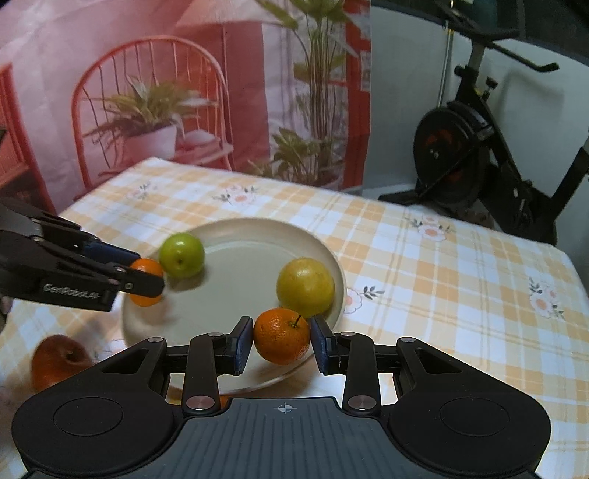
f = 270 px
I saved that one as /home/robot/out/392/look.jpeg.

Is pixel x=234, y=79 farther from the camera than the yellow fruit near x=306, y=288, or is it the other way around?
Pixel x=234, y=79.
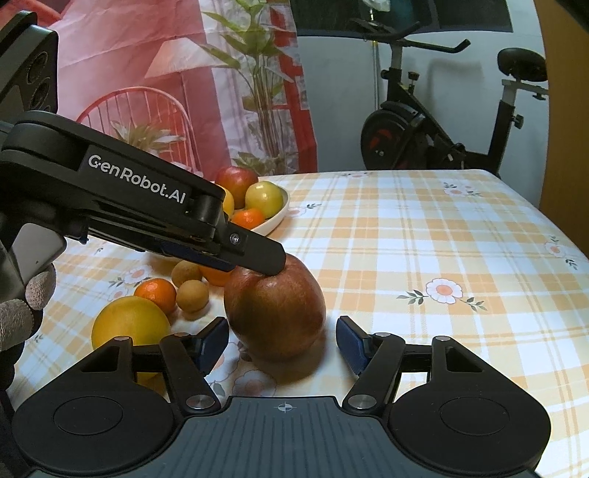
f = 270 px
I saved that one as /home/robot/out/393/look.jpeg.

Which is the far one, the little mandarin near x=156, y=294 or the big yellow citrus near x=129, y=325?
The little mandarin, it's more distant.
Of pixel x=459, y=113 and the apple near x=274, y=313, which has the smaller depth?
The nearer one is the apple near x=274, y=313.
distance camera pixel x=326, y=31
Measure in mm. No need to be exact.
It's about 1201 mm away.
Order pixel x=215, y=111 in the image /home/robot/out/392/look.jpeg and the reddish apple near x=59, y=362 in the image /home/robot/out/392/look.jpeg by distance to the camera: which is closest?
Going with the reddish apple near x=59, y=362 in the image /home/robot/out/392/look.jpeg.
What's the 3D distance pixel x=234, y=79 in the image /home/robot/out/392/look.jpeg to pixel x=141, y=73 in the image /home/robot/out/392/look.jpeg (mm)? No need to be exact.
Straight line: 244 mm.
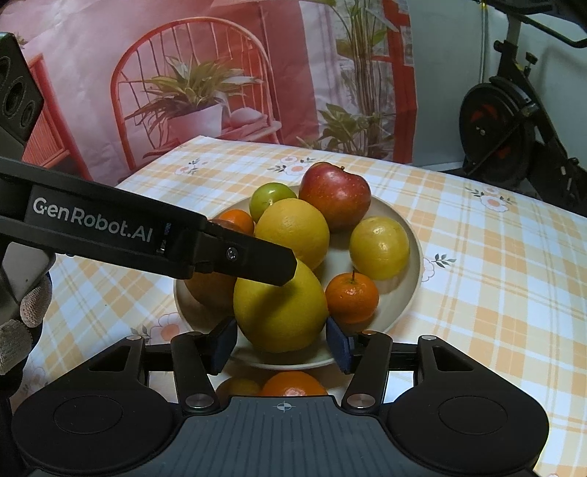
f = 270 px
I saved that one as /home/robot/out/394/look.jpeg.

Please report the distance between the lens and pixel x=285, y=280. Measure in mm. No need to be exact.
128 mm, roughly.
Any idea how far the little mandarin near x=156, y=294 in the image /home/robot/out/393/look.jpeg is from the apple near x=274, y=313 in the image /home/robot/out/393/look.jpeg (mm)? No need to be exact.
Estimated: 128 mm.
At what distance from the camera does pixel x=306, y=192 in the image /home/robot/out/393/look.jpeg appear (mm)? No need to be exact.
I'd estimate 412 mm.
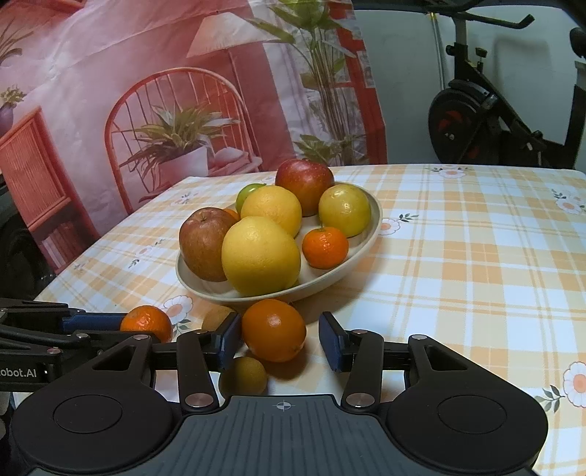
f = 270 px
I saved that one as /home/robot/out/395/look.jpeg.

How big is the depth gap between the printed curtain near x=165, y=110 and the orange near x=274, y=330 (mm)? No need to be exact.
478 mm, approximately.
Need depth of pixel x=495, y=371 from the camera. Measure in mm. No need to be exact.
103 mm, roughly.
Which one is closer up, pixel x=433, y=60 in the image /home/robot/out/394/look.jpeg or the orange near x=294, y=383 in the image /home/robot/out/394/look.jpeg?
The orange near x=294, y=383 in the image /home/robot/out/394/look.jpeg, by the look of it.
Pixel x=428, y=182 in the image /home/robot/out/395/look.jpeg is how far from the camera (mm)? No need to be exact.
It's roughly 296 mm from the lens.
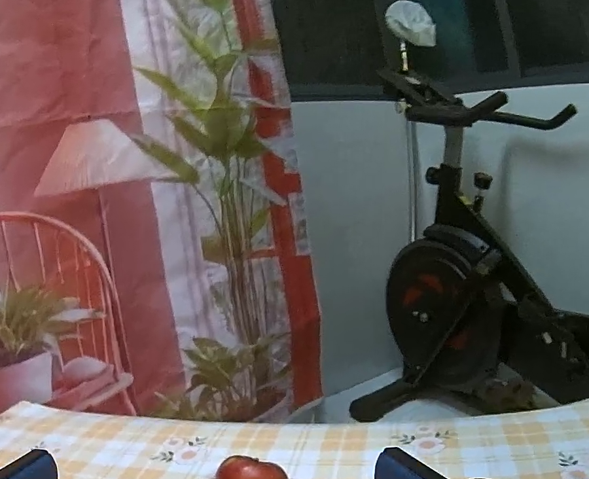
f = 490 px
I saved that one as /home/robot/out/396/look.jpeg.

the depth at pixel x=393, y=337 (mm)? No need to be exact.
Close to 1728 mm.
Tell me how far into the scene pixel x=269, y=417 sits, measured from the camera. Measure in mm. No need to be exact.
1084 mm from the camera.
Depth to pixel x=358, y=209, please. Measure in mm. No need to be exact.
Depth: 1673 mm.
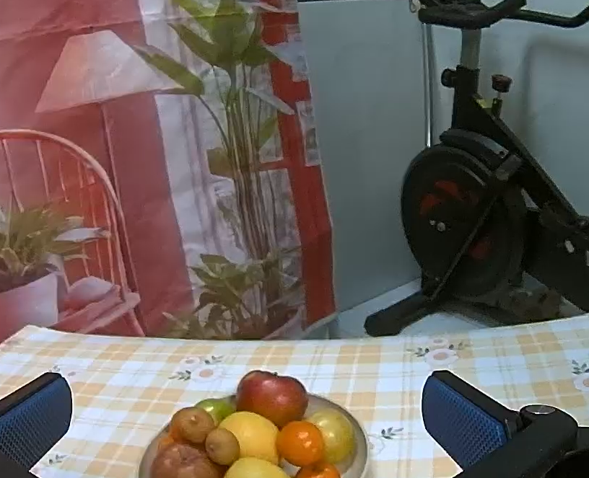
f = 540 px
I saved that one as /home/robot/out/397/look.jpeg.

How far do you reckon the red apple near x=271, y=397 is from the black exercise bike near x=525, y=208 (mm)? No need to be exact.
Around 1092 mm, point to point.
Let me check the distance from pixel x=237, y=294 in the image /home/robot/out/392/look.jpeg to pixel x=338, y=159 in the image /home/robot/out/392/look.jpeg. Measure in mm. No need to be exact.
Around 785 mm, point to point.
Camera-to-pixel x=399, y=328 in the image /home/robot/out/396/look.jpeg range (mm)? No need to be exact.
1580 mm from the camera.
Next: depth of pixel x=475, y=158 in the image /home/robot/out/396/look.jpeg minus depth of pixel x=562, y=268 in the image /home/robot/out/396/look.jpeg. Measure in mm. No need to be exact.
The gap is 240 mm.
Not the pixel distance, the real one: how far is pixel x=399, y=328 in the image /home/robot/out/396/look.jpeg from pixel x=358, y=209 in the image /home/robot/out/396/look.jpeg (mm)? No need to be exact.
Somewhere around 420 mm.
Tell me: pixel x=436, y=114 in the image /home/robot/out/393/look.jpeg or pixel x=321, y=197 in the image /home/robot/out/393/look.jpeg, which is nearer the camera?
It looks like pixel x=321, y=197 in the image /home/robot/out/393/look.jpeg is nearer.
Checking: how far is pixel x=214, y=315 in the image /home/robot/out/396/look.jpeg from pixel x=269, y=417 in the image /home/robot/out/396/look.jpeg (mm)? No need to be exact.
Estimated: 293 mm.
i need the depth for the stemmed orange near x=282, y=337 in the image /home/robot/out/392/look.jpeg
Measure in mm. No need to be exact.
Estimated at 133 mm.
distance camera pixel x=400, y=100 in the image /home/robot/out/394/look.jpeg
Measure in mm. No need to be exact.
Pixel x=400, y=100 in the image /home/robot/out/394/look.jpeg sits about 730 mm away.
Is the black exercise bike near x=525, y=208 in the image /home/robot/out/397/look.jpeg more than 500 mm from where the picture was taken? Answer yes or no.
Yes
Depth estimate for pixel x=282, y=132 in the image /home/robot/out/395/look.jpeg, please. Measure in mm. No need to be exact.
779 mm.
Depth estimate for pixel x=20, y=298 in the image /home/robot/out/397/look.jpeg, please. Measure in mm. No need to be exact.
About 796 mm from the camera.
